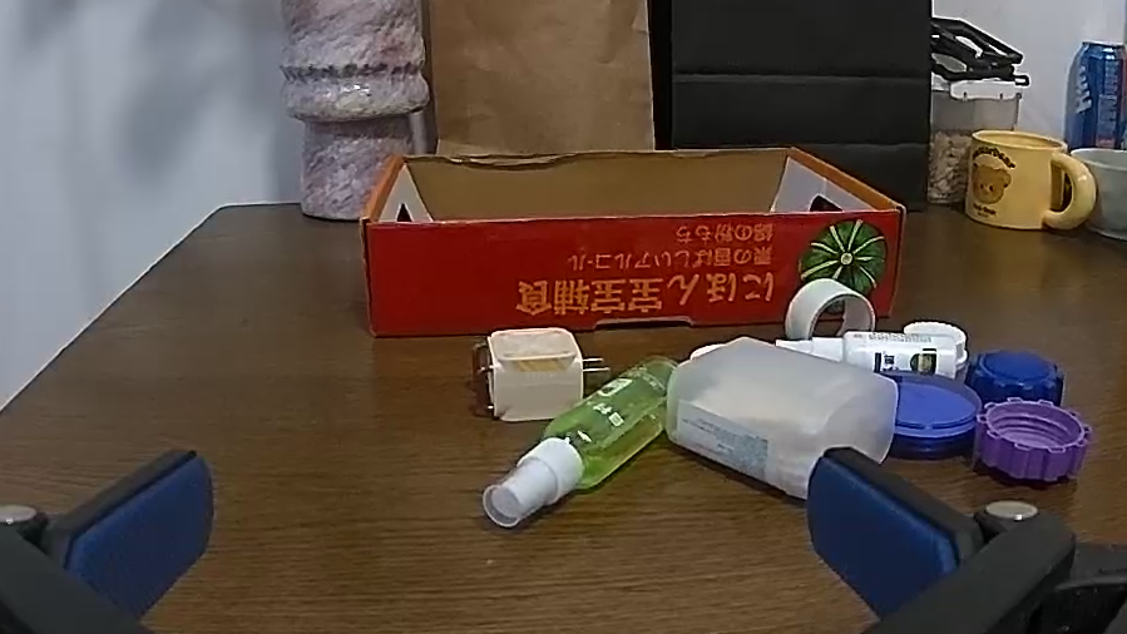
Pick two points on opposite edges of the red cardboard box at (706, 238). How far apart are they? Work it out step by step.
Actual span ≈ 32.9 cm
Edge pixels: (363, 247), (905, 233)
Apparent span = √((905 - 363)² + (247 - 233)²) = 542 px
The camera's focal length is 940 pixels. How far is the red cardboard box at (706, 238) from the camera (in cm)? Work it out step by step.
Depth = focal length · actual span / apparent span = 940 · 32.9 / 542 = 57.1 cm
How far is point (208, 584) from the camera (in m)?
0.309
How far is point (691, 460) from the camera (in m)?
0.395
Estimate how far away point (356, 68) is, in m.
0.791
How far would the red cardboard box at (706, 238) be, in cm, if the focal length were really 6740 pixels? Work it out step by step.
Depth = focal length · actual span / apparent span = 6740 · 32.9 / 542 = 409.1 cm
